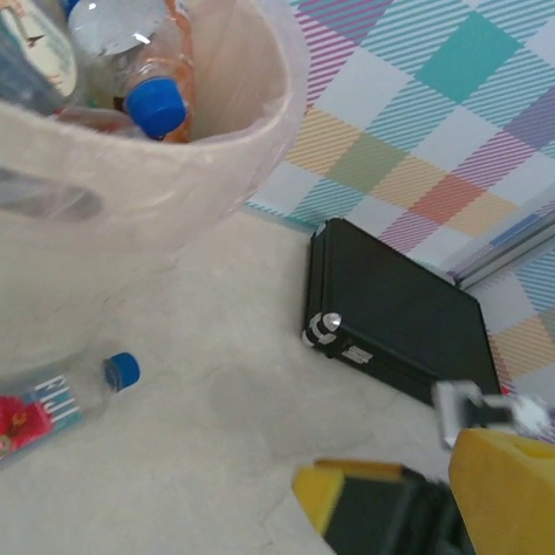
Rotate this image 180 degrees: would the blue cap near x=156, y=105 then appear higher than the bottle near x=52, y=398?
no

If I'm facing the camera, should I look to my left or right of the blue cap near x=156, y=105 to find the bottle near x=52, y=398?
right

Going from the top of the image toward the bottom, which do you get to later: the blue cap near x=156, y=105 or the bottle near x=52, y=398?
the bottle

